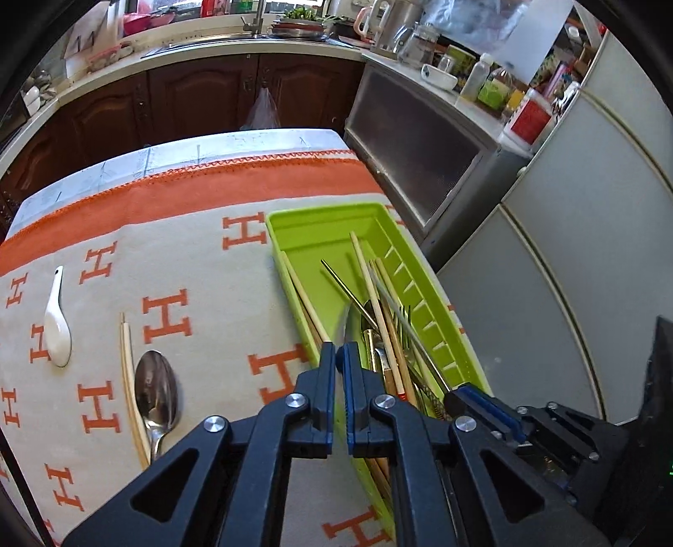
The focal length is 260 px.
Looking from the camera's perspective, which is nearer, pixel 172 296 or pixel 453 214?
pixel 172 296

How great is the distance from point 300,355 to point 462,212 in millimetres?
551

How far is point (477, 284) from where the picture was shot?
559 millimetres

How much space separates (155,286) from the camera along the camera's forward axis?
0.196 m

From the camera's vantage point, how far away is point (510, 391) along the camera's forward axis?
19.10 inches

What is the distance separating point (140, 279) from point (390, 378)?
0.790 feet

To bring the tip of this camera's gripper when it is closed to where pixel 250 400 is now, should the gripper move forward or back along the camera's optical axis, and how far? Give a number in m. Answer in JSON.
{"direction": "forward", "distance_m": 0.043}

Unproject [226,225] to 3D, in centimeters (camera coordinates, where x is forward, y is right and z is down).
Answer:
(24.9, -11.3, -6.3)

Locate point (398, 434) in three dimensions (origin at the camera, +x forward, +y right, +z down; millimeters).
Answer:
(64, 18, 43)

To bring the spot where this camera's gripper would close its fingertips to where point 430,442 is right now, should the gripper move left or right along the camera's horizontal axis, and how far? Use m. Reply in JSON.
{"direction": "right", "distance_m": 0.027}

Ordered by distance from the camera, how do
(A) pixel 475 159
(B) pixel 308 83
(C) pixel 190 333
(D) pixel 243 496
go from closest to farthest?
(D) pixel 243 496 < (C) pixel 190 333 < (A) pixel 475 159 < (B) pixel 308 83

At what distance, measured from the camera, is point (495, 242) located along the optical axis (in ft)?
1.598

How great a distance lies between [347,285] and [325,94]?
34.68 inches

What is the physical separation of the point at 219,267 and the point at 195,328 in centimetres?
6.3

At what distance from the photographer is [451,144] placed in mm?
503

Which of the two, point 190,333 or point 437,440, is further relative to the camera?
point 190,333

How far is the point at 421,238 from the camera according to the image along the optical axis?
0.690m

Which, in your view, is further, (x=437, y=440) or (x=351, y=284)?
(x=351, y=284)

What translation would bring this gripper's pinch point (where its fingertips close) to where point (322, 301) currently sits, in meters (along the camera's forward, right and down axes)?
(0.098, -0.011, -0.020)

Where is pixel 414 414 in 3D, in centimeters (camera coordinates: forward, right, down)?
(7.3, 2.5, 4.2)

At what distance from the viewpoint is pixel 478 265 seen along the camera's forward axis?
0.543 meters

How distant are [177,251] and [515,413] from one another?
303 millimetres

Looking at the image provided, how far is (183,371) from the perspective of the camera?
0.556ft

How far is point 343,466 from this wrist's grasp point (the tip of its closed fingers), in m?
0.107

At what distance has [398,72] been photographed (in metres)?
0.527

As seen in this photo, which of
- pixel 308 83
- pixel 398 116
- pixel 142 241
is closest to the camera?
pixel 142 241

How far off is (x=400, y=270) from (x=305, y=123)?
88.5cm
